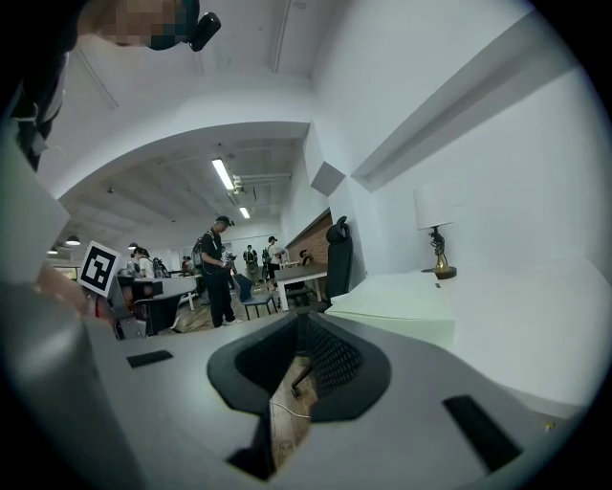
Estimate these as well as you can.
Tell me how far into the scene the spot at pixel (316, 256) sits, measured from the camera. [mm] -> Roughly 2628 millimetres.
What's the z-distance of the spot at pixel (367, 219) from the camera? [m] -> Estimated at 1.000 metres.
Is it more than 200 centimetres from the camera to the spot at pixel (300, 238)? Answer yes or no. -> Yes.
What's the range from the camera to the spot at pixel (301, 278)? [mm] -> 1496 millimetres from the camera.
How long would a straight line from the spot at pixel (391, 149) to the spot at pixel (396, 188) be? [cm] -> Roughly 23.9 centimetres.
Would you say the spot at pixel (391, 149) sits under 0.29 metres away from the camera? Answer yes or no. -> No.
